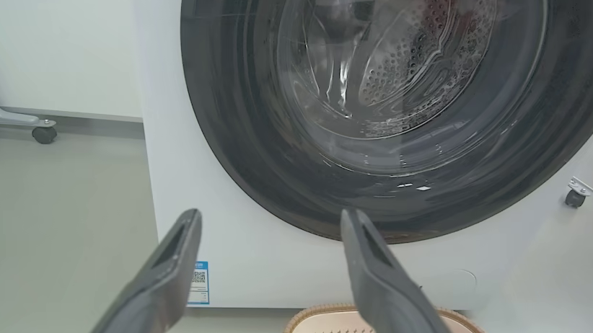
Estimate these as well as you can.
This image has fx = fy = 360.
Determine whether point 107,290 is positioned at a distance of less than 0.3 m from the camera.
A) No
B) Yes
A) No
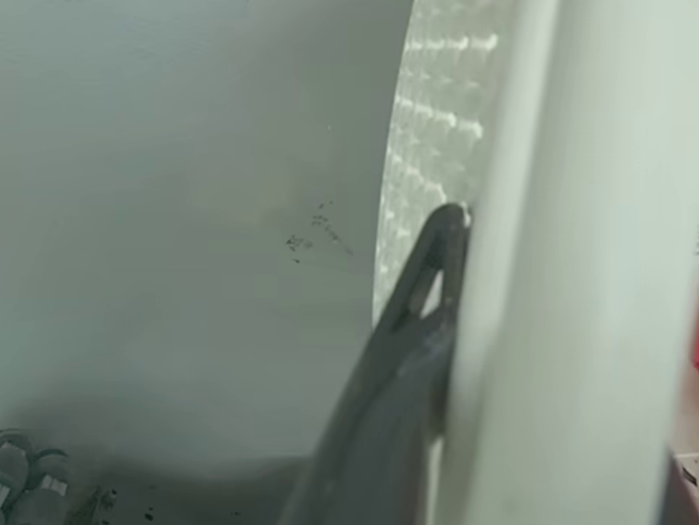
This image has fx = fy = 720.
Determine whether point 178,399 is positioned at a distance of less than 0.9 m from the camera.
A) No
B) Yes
B) Yes
